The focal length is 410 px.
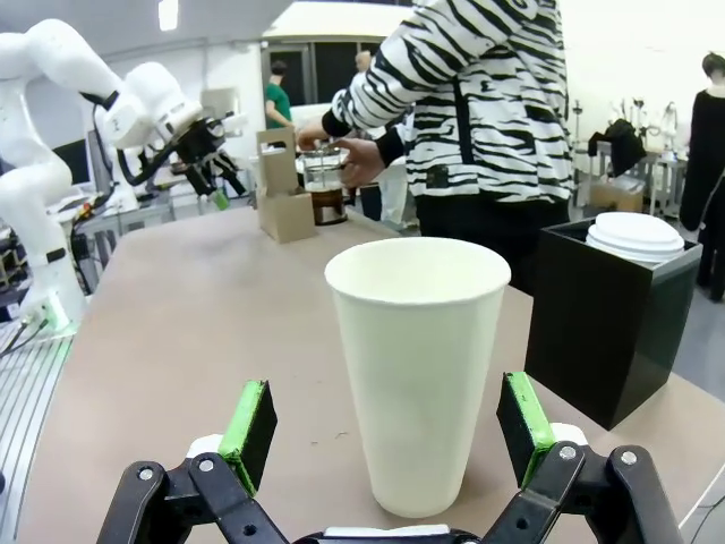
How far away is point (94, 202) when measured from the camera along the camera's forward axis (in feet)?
7.779

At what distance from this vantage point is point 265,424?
129 millimetres

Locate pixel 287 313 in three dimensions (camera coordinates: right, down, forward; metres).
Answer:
(-0.097, 0.042, 0.523)

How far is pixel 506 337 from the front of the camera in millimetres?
430

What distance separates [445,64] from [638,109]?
5.141 metres

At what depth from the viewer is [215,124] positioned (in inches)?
27.42

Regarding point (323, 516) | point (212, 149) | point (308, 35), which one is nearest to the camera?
point (323, 516)

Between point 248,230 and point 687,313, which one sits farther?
point 248,230

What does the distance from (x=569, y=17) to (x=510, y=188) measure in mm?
5779

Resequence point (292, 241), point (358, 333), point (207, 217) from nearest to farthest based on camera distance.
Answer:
point (358, 333), point (292, 241), point (207, 217)

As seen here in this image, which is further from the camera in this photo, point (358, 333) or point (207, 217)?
point (207, 217)

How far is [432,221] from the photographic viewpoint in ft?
2.371

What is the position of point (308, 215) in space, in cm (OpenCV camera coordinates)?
(-11.0, -13.2, 82.3)

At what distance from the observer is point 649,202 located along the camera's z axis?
12.994 ft

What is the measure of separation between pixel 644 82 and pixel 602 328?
17.984ft

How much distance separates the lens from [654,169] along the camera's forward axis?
3.772 m

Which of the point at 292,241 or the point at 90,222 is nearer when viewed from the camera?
the point at 292,241

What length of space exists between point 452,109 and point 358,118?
0.687 feet

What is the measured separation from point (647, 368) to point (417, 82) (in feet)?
1.787

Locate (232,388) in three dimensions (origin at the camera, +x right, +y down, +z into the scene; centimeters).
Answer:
(-12.7, 10.5, 38.1)

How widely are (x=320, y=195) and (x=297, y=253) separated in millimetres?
225

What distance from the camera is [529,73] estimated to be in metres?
0.568

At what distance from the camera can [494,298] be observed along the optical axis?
0.558ft
